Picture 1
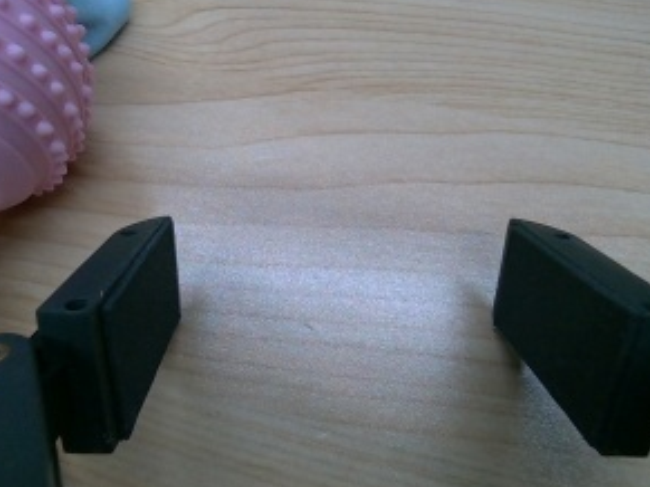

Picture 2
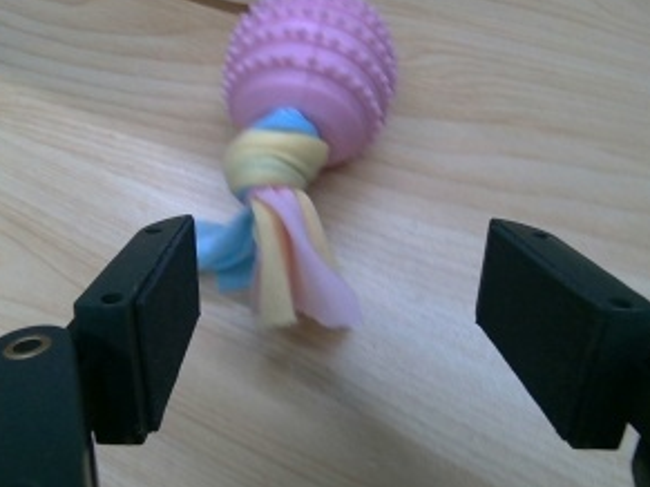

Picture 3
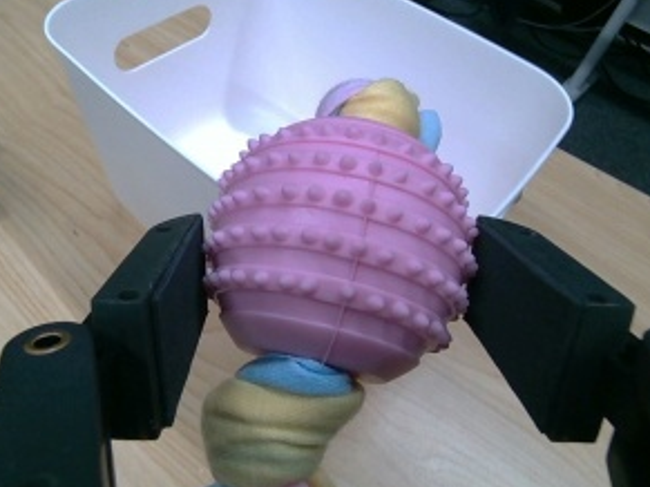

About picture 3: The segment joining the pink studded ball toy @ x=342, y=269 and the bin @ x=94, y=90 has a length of 8.6 in.
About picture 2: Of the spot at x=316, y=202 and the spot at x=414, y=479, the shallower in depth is the spot at x=414, y=479.
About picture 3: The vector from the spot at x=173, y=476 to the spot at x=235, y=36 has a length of 12.5 in.
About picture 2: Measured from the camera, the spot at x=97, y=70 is 7.7 in away.
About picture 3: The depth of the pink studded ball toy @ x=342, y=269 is 2.8 in.
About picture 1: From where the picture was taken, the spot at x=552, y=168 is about 4.9 in away.
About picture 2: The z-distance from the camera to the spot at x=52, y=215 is 6.4 in.
